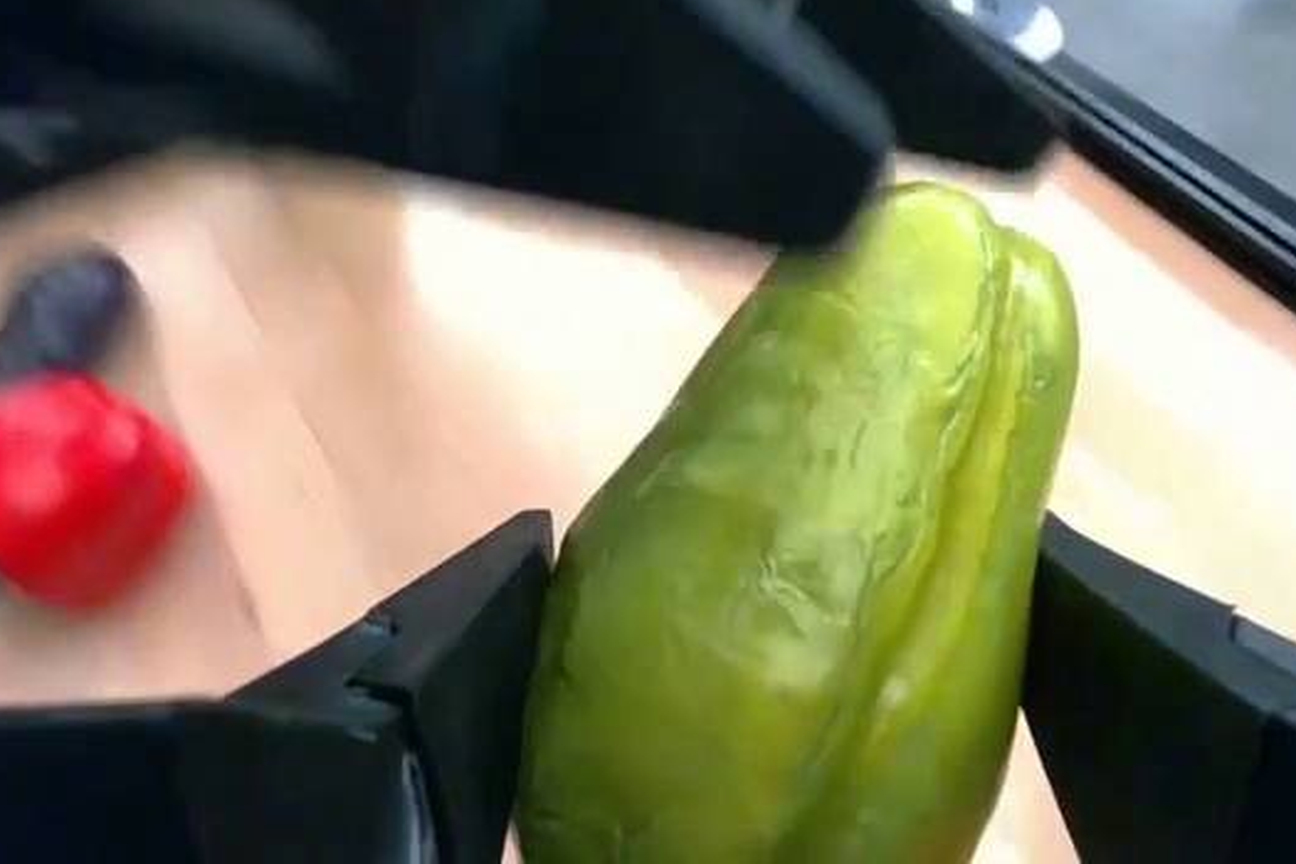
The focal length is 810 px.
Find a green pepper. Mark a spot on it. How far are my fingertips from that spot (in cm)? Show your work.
Where the fingertips would meet: at (778, 558), depth ≈ 10.9 cm
Green pepper: at (805, 549), depth ≈ 8.1 cm
Forward = object depth - fingertip depth = 8.1 - 10.9 = -2.8 cm
Right of the fingertips ≈ 0.0 cm
Down from the fingertips ≈ -0.6 cm
Straight-line distance = sqrt(forward^2 + right^2 + down^2) = sqrt((-2.8)^2 + 0.0^2 + (-0.6)^2) = 2.9 cm
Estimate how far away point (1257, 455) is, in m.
0.37
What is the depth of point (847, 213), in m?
0.07
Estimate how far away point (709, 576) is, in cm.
8.1
